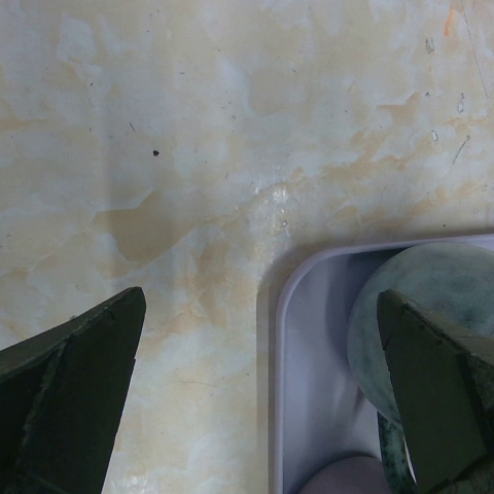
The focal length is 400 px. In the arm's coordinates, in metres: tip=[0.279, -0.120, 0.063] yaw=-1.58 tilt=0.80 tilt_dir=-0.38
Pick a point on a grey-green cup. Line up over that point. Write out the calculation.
Grey-green cup: at (459, 310)
Where the gripper would land: (226, 273)
Offset right in the picture: about 0.074 m
Offset up in the picture: about -0.006 m
Picture right, in the arm's axes = (cos(yaw), sin(yaw)) = (cos(-1.58), sin(-1.58)) = (-0.009, -1.000)
Picture up, in the arm's axes = (-sin(yaw), cos(yaw)) = (1.000, -0.009)
Move = offset right * picture right + offset up * picture up = 0.074 * (-0.009, -1.000) + (-0.006) * (1.000, -0.009) = (-0.007, -0.074) m
New position = tip + move = (0.279, -0.120) + (-0.007, -0.074) = (0.272, -0.194) m
Distance to move = sqrt((-0.007)^2 + (-0.074)^2) = 0.074 m
Lined up to begin with (within 0.02 m)? 0.074 >= 0.02, so no
